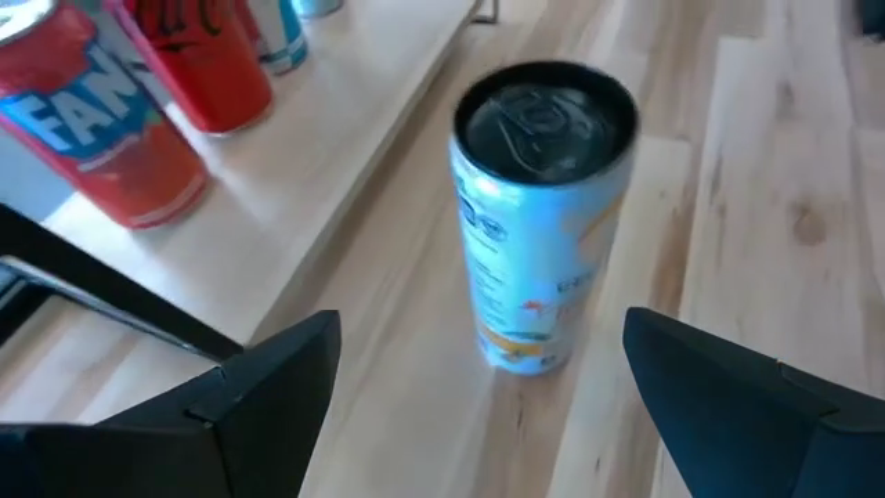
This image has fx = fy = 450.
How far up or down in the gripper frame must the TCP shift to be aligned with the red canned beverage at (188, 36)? Move 0.087 meters up.
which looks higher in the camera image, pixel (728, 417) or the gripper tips In the camera image, the gripper tips appear higher than pixel (728, 417).
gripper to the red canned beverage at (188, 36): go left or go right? From what I can see, left.
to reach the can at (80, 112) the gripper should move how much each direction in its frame Move the gripper 0.185 meters to the left, 0.046 meters up and 0.125 meters forward.
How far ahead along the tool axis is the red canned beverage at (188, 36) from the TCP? The red canned beverage at (188, 36) is 0.198 meters ahead.
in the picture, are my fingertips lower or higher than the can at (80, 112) In the picture, the fingertips appear lower than the can at (80, 112).
